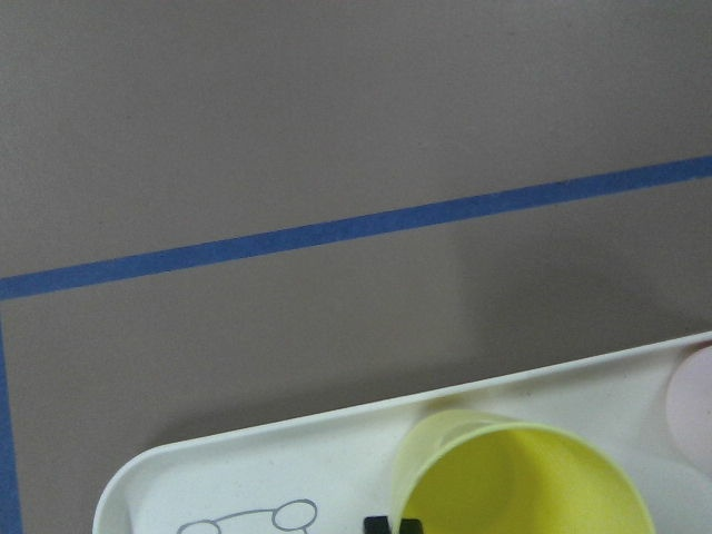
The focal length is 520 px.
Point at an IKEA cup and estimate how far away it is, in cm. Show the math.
Pixel: (473, 473)
Edges: (394, 471), (622, 471)
Size in pixels = 622 − 394 = 228 px
Physical size ≈ 8.8 cm
Distance = focal length × physical size ÷ size in pixels = 520 × 8.8 ÷ 228 = 20.1 cm
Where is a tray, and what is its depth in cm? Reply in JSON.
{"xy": [309, 475], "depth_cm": 22.2}
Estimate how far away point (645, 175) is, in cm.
23.9
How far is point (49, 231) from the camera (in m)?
0.23
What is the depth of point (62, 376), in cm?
22.7
